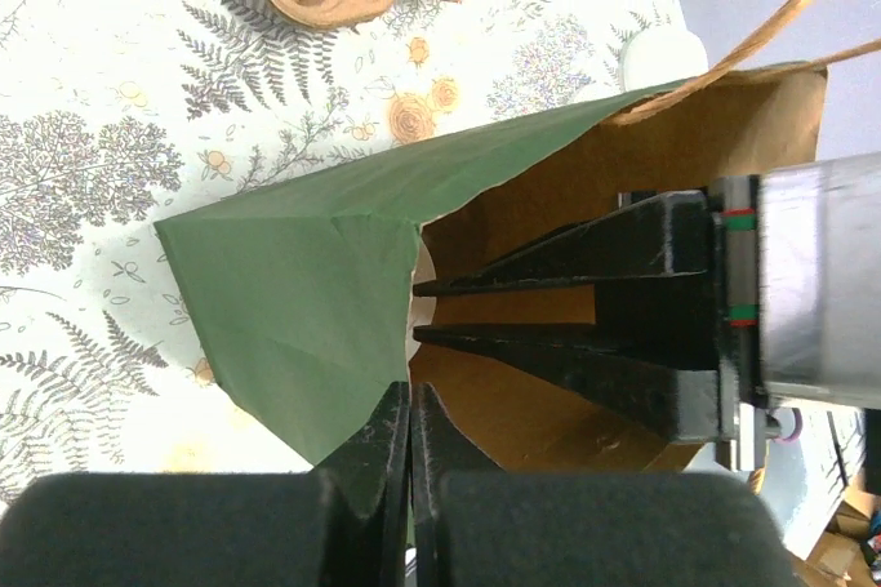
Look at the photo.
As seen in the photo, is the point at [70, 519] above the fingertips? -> No.
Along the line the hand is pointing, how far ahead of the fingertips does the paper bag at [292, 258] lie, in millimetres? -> 42 mm in the pointing direction.
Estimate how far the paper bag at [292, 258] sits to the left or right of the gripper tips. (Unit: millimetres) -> 38 mm to the left, approximately.
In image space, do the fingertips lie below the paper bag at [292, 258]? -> Yes.
